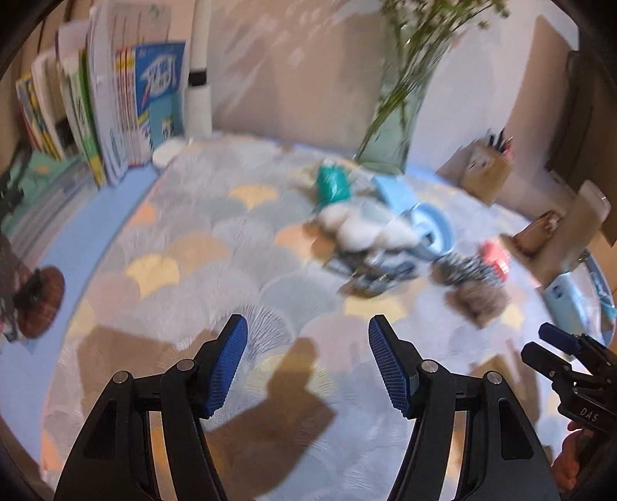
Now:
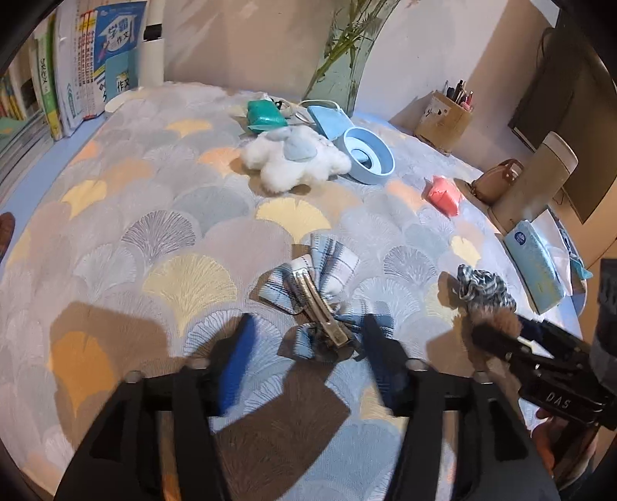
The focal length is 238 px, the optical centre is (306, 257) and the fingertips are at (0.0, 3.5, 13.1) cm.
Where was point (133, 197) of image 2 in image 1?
[213, 284]
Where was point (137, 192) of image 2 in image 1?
[216, 278]
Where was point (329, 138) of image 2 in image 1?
[395, 213]
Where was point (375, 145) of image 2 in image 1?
[437, 220]
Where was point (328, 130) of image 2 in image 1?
[394, 204]
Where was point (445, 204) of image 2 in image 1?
[496, 272]
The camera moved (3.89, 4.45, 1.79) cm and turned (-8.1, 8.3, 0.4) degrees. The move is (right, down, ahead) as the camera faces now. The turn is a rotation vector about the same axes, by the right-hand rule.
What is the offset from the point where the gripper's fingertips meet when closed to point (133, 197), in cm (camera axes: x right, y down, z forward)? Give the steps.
Match in image 1: (213, 284)
Lens distortion: too large to triangulate
Estimated depth ≈ 14.5 cm
Right of the camera ≈ -13.5 cm
Down from the camera ≈ -4.7 cm
Offset = (right, down, depth) - fingertips = (-13.5, -4.7, 14.5) - (0.0, 3.5, 13.1) = (-13.5, -8.2, 1.4) cm
Would closing now pinch that exact spot? no
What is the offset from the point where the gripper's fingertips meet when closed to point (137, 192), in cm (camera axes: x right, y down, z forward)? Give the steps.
Match in image 1: (216, 278)
Lens distortion: too large to triangulate
Estimated depth ≈ 14.8 cm
Right of the camera ≈ -13.4 cm
Down from the camera ≈ -5.1 cm
Offset = (right, down, depth) - fingertips = (-13.4, -5.1, 14.8) - (0.0, 3.5, 13.1) = (-13.4, -8.6, 1.7) cm
Would closing now pinch that exact spot? no
